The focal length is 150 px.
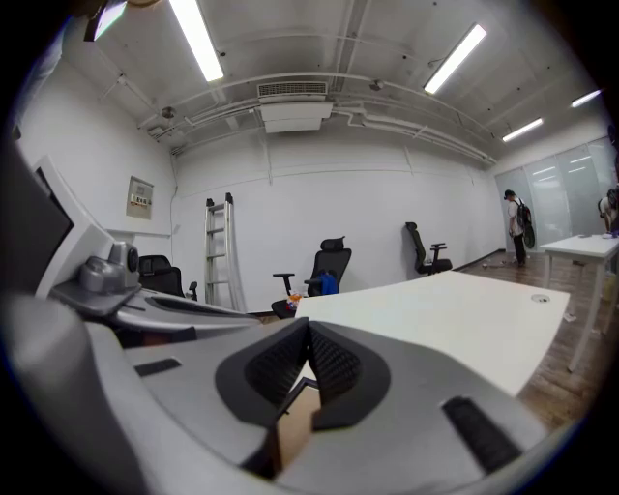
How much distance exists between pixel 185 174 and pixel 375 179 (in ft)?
11.201

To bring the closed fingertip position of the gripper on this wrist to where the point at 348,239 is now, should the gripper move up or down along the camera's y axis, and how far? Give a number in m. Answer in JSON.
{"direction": "up", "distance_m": 0.151}

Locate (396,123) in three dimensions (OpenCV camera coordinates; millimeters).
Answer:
(1441, -2004, 1746)

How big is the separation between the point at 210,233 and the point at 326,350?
235.7 cm

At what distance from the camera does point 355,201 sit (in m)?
2.206

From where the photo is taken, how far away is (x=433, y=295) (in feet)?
1.347

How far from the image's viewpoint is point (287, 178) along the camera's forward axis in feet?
7.079

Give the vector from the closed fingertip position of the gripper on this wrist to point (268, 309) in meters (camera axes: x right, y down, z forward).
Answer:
(-0.600, 0.938, 1.996)

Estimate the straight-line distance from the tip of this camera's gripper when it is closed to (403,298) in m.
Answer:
0.515

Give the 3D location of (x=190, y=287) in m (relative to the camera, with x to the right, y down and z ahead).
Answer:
(-1.408, 0.503, 1.432)

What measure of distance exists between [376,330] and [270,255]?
1.936 m

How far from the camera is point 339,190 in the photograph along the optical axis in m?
2.198

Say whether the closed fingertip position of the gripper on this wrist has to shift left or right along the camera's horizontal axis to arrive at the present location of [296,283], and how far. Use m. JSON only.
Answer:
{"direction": "left", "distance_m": 0.163}

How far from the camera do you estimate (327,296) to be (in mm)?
623

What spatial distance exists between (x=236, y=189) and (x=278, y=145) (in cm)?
103.0

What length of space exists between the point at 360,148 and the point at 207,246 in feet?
9.807

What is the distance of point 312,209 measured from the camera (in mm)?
2164

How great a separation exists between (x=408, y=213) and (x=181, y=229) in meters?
3.951

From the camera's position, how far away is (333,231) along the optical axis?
2171 mm

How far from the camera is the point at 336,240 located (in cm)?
168.5

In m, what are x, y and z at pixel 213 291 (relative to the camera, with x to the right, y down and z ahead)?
(-1.387, 0.674, 1.873)

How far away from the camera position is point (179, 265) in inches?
78.67
